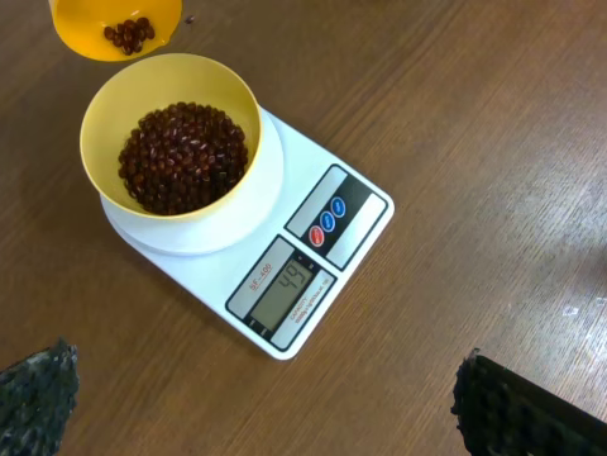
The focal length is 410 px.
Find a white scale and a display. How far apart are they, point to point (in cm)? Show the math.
White scale: pixel (264, 259), depth ≈ 30.8 cm
Display: pixel (292, 279), depth ≈ 30.6 cm
Difference in the image plane ≈ 2.6 cm
Depth difference = 30.8 − 30.6 = 0.2 cm
Total distance = √(difference in the image plane² + depth difference²) = √(2.6² + 0.2²) = 2.6 cm
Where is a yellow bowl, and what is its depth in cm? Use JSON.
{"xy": [172, 77], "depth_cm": 29.8}
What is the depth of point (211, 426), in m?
0.295
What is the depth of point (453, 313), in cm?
31.6
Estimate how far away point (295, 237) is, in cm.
31.3
